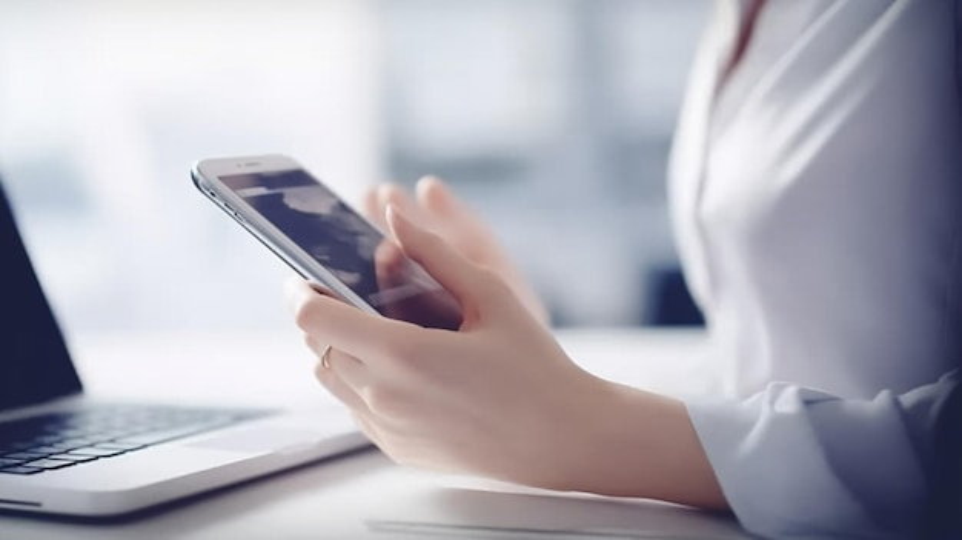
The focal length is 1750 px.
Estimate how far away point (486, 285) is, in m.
0.62
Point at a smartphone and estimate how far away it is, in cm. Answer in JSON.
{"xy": [323, 239], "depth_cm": 65.3}
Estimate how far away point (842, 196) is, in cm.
69.6
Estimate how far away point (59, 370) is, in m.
0.79
